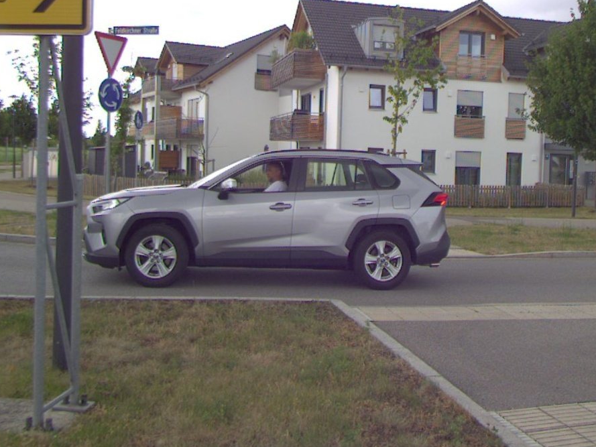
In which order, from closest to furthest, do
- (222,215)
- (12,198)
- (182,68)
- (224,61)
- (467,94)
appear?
(222,215), (12,198), (467,94), (224,61), (182,68)

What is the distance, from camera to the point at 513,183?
2856 centimetres

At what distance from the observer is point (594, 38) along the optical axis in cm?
1661

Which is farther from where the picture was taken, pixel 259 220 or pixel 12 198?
pixel 12 198

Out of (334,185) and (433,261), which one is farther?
(433,261)

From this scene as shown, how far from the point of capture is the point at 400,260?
322 inches

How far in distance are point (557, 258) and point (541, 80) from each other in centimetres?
977

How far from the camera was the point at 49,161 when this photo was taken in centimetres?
3546

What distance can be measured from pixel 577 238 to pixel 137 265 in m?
9.18

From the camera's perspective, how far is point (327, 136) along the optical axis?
3161 cm

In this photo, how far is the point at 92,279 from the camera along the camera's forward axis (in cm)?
781

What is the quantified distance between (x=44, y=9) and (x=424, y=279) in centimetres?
628

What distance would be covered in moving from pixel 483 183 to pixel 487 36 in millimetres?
8179

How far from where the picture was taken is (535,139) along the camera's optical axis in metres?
33.0

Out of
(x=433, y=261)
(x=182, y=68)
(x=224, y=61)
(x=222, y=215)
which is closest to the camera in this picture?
(x=222, y=215)

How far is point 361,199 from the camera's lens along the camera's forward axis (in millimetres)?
8039

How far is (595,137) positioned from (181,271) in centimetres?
1351

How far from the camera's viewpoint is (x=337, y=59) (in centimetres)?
2951

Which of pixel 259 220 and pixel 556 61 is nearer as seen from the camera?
pixel 259 220

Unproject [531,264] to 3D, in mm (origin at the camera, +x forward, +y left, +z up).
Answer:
(10130, -3614, -607)

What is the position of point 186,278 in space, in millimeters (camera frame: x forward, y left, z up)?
(8001, 1324, -617)

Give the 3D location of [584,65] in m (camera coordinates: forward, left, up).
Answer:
(16.51, -7.42, 3.91)

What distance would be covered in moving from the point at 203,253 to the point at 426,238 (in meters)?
2.71
